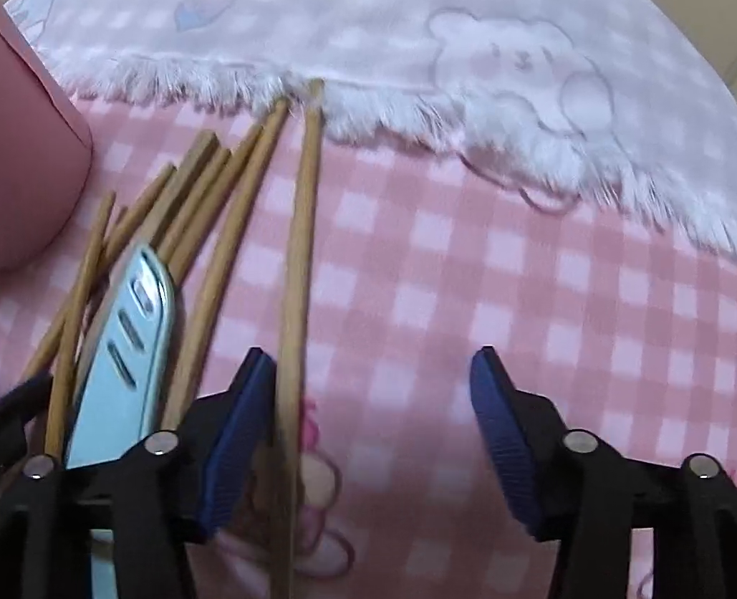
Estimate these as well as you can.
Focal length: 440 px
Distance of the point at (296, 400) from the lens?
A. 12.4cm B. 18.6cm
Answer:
A
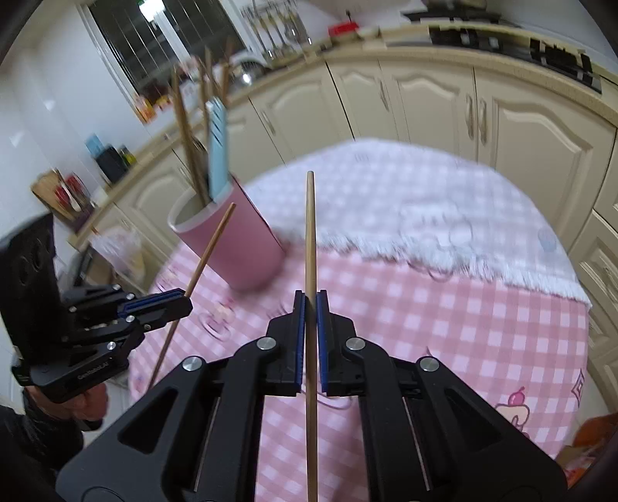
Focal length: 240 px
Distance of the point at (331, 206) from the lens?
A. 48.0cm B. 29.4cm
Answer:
B
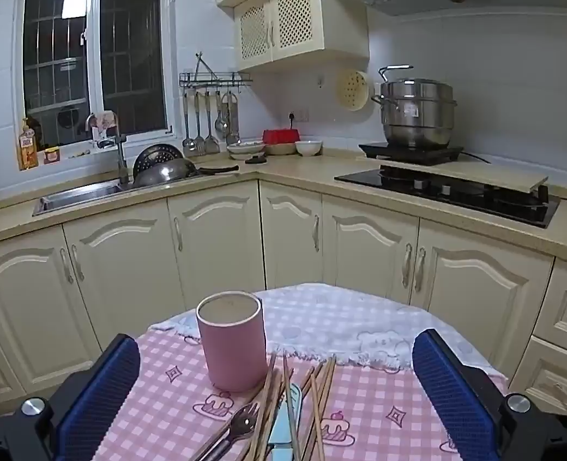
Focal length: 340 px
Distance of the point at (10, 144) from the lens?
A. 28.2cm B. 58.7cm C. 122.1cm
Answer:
C
